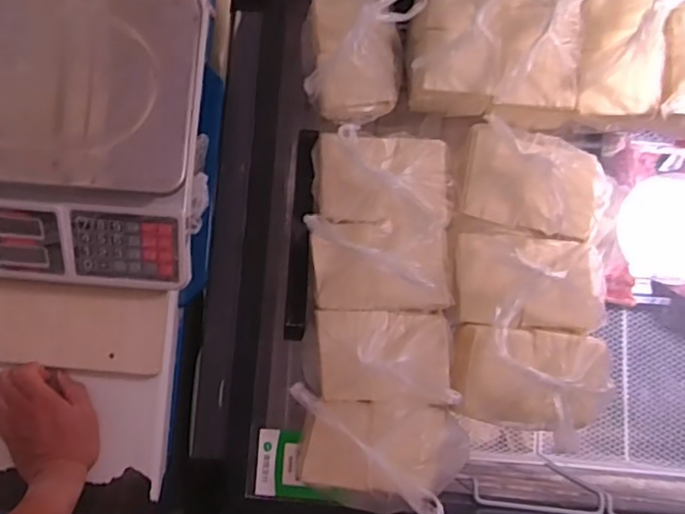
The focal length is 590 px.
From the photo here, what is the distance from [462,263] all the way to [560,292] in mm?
113

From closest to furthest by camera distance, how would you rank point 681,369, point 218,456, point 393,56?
point 218,456 < point 393,56 < point 681,369

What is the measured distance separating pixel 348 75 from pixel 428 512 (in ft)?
1.686

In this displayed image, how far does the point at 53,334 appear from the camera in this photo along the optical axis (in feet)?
2.118

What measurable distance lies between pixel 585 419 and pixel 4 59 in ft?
2.476

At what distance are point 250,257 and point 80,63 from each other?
0.297 meters

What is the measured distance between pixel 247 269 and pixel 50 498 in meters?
0.353

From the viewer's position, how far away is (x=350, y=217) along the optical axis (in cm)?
72.7

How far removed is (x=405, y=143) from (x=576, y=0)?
0.854 feet

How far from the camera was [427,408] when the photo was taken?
27.77 inches

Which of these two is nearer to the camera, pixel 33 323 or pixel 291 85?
pixel 33 323

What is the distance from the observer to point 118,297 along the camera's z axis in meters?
0.658

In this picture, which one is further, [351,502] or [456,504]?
[456,504]

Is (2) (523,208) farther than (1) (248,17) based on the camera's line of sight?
No

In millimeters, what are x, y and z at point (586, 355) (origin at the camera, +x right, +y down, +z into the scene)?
(271, 113, 698)

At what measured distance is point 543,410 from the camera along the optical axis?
67.6cm

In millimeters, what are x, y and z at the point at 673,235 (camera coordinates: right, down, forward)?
(883, -50, 1734)

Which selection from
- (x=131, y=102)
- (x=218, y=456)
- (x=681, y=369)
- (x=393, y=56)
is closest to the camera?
(x=131, y=102)

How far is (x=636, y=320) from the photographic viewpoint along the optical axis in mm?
1157

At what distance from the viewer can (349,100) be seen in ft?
2.502

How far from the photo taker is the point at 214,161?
0.761m

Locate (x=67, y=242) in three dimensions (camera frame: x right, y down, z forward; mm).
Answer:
(-301, -16, 621)

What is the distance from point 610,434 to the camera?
1.131 meters
